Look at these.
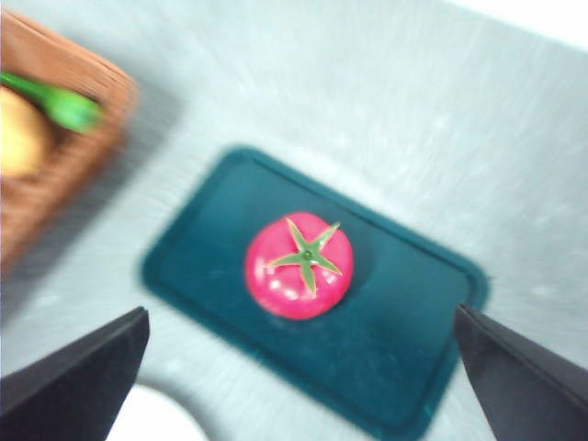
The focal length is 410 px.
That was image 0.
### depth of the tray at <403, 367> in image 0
The camera is separated from the tray at <403, 367> in image 0 by 0.326 metres.

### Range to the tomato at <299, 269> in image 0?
Seen from the camera, the tomato at <299, 269> in image 0 lies at a depth of 0.293 metres.

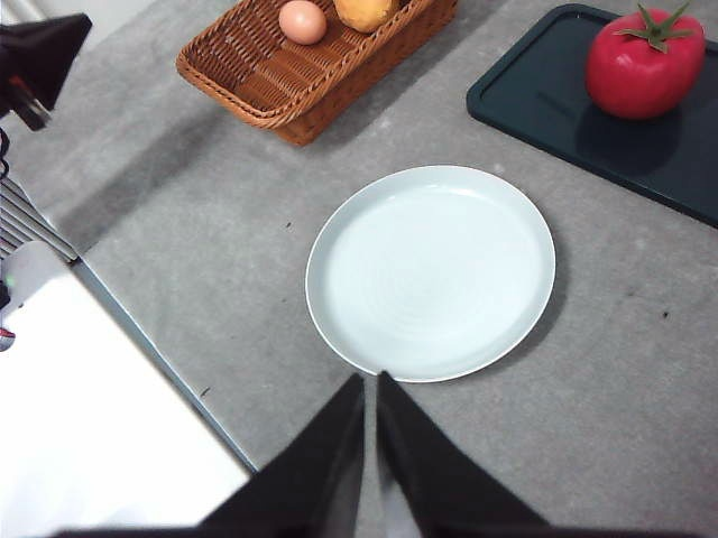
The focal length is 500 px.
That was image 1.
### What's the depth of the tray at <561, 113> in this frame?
The estimated depth of the tray at <561, 113> from the camera is 0.430 metres.

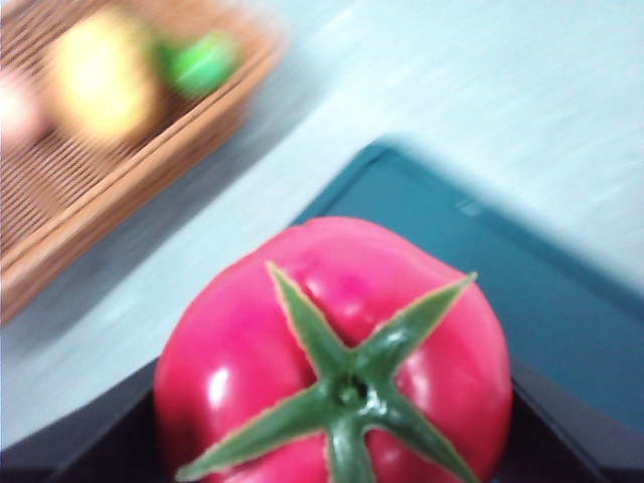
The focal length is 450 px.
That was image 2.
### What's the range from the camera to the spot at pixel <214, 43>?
The z-distance from the camera to the spot at pixel <214, 43> is 0.282 metres.

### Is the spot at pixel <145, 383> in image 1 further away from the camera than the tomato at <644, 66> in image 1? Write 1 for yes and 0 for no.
1

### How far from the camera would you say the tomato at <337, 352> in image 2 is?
The z-distance from the camera to the tomato at <337, 352> in image 2 is 0.079 metres.

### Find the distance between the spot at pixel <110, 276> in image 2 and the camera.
The spot at pixel <110, 276> in image 2 has a depth from the camera of 0.303 metres.

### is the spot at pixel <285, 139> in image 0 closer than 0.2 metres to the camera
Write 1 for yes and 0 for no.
0

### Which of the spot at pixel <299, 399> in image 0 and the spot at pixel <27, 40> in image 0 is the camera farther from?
Depth comparison of the spot at pixel <299, 399> in image 0 and the spot at pixel <27, 40> in image 0: the farther is the spot at pixel <27, 40> in image 0.

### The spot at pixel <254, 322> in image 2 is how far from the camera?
From where the picture was taken, the spot at pixel <254, 322> in image 2 is about 0.081 metres away.

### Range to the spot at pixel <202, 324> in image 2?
Seen from the camera, the spot at pixel <202, 324> in image 2 lies at a depth of 0.085 metres.

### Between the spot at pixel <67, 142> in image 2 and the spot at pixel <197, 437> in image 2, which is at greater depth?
As for the spot at pixel <67, 142> in image 2 and the spot at pixel <197, 437> in image 2, the farther away is the spot at pixel <67, 142> in image 2.

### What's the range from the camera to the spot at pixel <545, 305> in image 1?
The distance between the lens and the spot at pixel <545, 305> in image 1 is 0.334 metres.

